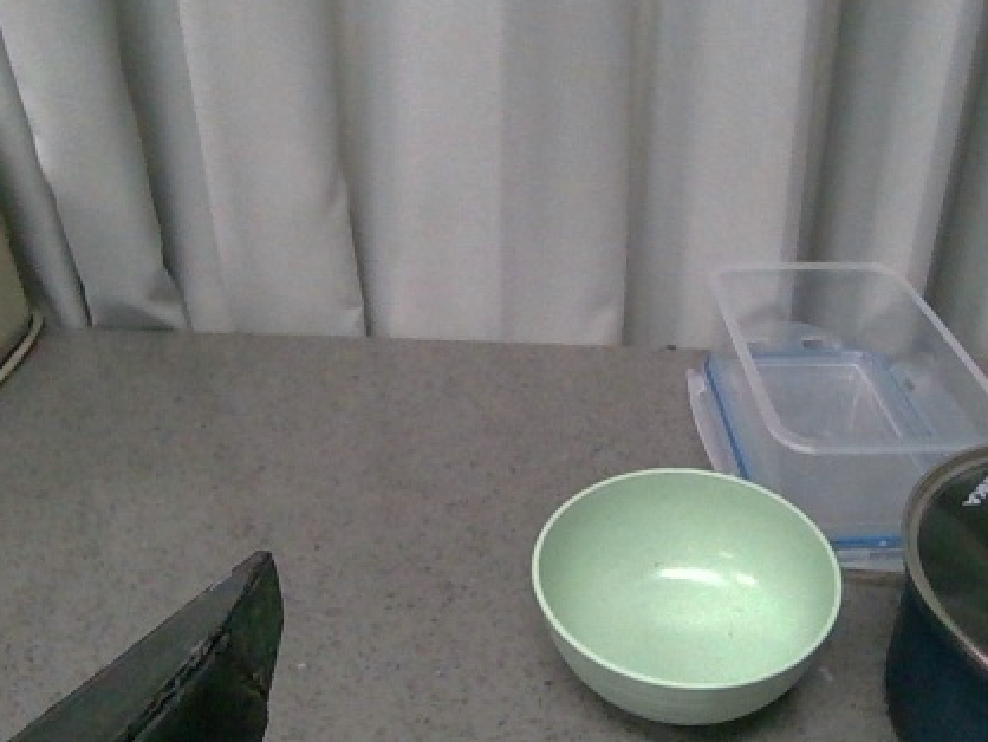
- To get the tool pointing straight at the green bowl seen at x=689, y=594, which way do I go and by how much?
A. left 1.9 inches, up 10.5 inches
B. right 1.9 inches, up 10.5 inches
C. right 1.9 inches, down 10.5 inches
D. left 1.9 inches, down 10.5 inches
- C.
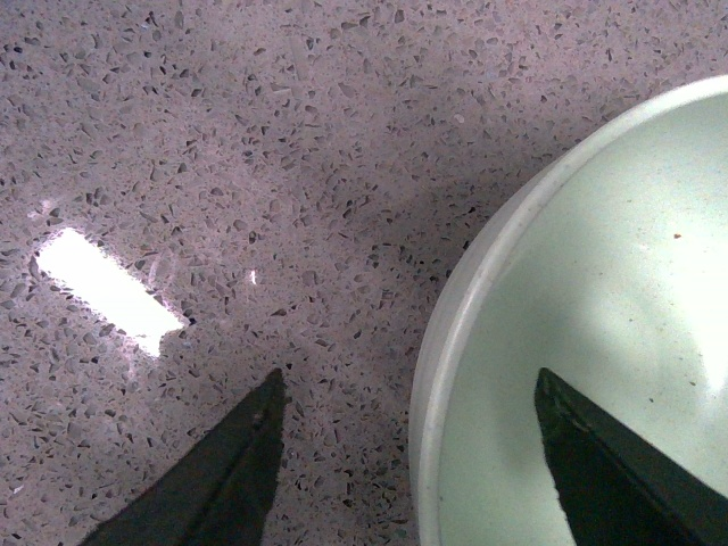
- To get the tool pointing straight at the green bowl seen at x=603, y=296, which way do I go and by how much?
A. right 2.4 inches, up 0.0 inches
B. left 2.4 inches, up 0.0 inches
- A.
